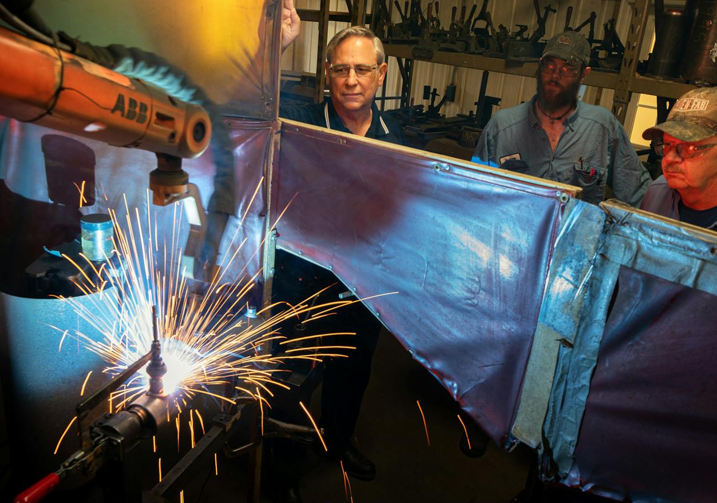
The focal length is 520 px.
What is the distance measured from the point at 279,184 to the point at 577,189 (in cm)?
107

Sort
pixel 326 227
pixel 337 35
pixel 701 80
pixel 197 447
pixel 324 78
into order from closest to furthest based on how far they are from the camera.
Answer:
pixel 197 447 → pixel 326 227 → pixel 337 35 → pixel 701 80 → pixel 324 78

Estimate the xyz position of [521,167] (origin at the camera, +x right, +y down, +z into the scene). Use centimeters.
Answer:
(85, -44, 276)

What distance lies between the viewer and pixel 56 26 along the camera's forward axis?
4.70ft

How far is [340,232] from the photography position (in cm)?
180

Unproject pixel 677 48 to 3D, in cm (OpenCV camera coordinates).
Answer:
(220, -140, 366)

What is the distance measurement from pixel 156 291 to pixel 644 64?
383cm

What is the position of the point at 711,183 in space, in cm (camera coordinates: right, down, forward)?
(133, -26, 200)

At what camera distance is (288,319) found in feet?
7.47

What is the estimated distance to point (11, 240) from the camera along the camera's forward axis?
2031 millimetres

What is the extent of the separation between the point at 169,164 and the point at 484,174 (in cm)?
78

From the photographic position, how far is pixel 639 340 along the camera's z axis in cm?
121

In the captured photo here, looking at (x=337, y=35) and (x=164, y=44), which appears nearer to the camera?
(x=164, y=44)

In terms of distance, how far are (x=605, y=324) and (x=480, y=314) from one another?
35cm

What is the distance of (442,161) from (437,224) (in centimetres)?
19

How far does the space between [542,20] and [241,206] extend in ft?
13.1

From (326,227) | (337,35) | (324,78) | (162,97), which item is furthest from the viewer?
(324,78)

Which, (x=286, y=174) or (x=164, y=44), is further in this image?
(x=286, y=174)

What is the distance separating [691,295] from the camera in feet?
3.64

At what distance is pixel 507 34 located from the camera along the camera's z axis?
4.76 meters

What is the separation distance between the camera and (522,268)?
1360 millimetres

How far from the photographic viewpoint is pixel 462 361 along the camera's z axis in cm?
156

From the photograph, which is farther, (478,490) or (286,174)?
(478,490)
